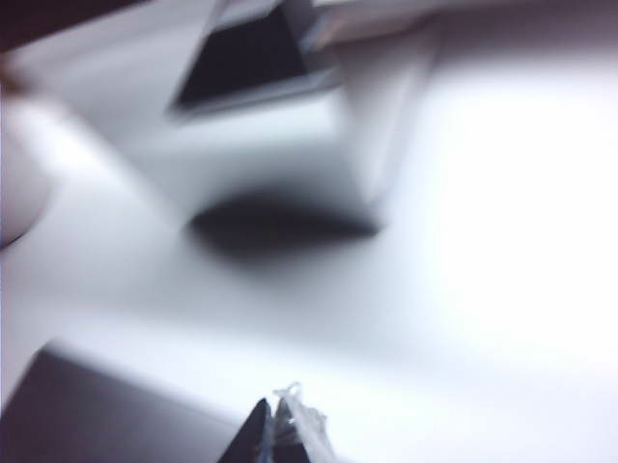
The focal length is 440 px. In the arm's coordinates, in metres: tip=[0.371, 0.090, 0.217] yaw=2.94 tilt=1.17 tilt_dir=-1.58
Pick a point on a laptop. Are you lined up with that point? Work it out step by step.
Laptop: at (88, 406)
Spot straight below the gripper: below the picture
Offset right in the picture ~ -0.260 m
Offset up in the picture ~ 0.046 m
Picture right, in the arm's axes = (cos(yaw), sin(yaw)) = (cos(2.94), sin(2.94)) = (-0.980, 0.200)
Picture up, in the arm's axes = (-sin(yaw), cos(yaw)) = (-0.200, -0.980)
Move = offset right * picture right + offset up * picture up = -0.260 * (-0.980, 0.200) + 0.046 * (-0.200, -0.980) = (0.246, -0.097) m
Target = tip + move = (0.371, 0.090) + (0.246, -0.097) = (0.617, -0.007) m
Distance to move = sqrt(0.246**2 + (-0.097)**2) = 0.264 m
Lined up (within 0.02 m)? 0.264 >= 0.02, so no
